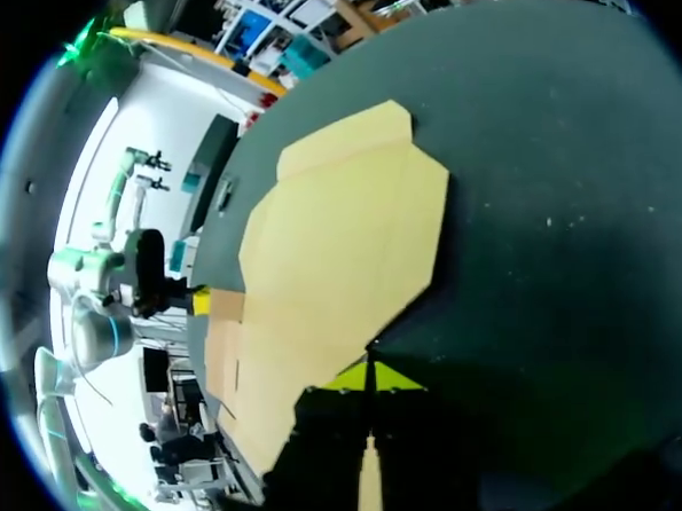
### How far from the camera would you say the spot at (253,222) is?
Around 11.8 in.

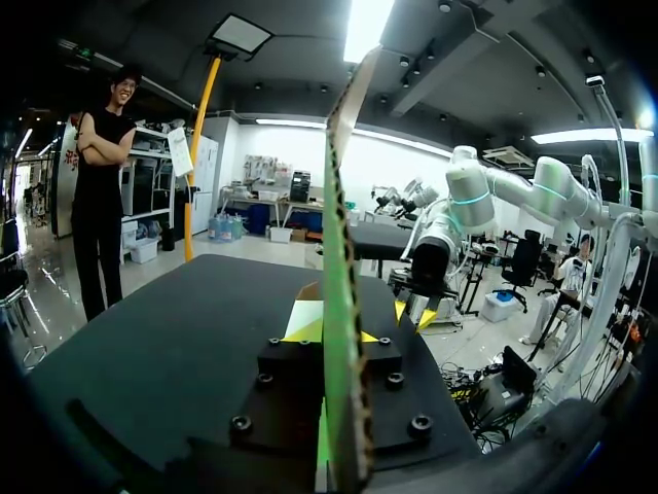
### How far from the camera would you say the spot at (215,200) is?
Around 159.6 in.

